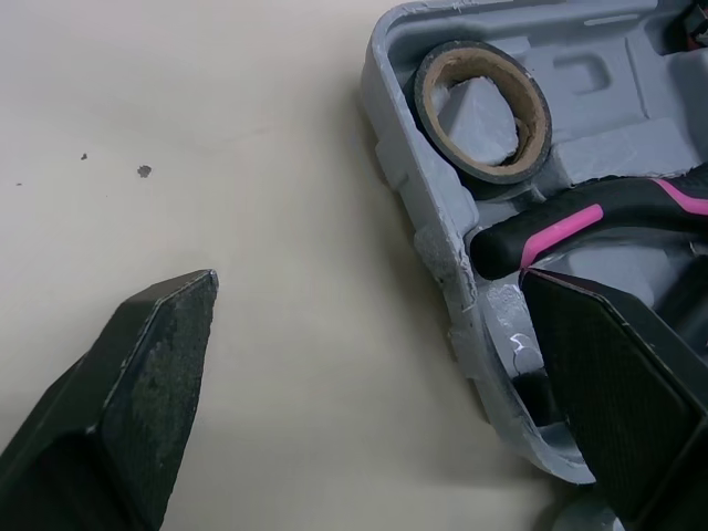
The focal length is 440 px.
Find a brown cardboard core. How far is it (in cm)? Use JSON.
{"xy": [492, 173], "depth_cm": 10.7}
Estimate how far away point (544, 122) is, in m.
0.114
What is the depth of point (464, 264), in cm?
9.4
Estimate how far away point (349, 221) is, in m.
0.109
